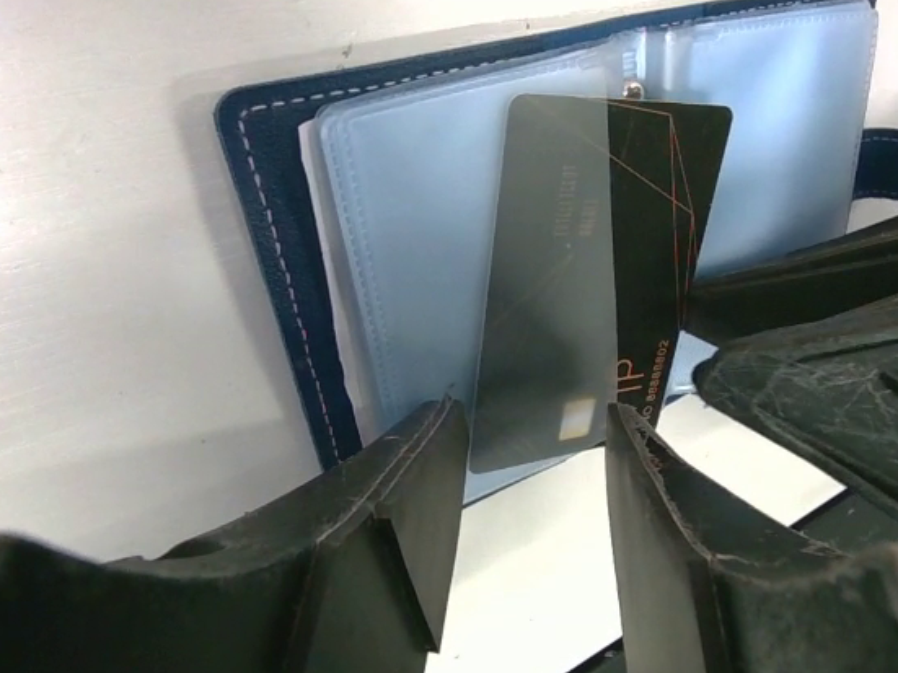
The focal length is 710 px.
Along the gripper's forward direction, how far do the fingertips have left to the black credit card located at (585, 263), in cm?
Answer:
2.5
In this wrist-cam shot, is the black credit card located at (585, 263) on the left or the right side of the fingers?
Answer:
right
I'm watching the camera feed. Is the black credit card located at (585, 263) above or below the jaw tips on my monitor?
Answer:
above
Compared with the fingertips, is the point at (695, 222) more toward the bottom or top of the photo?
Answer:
top
